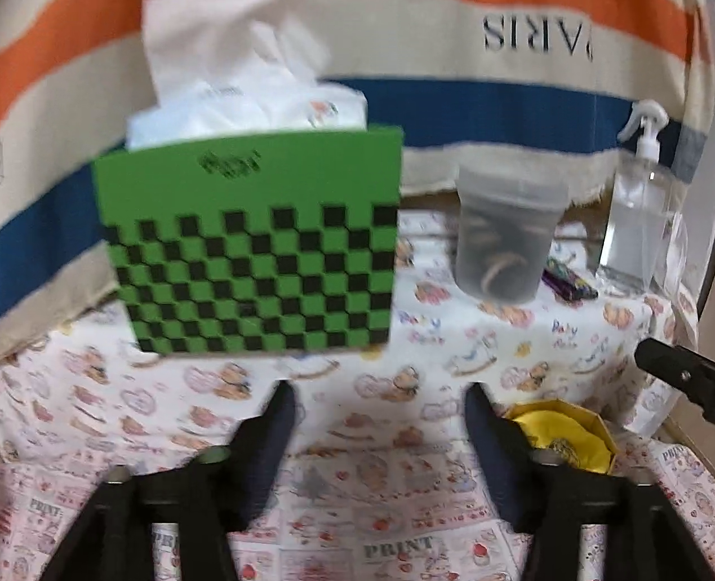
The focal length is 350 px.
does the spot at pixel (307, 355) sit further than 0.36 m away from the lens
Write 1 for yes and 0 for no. 0
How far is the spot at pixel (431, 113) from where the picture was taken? 0.265 m
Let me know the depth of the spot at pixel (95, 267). 0.222 m
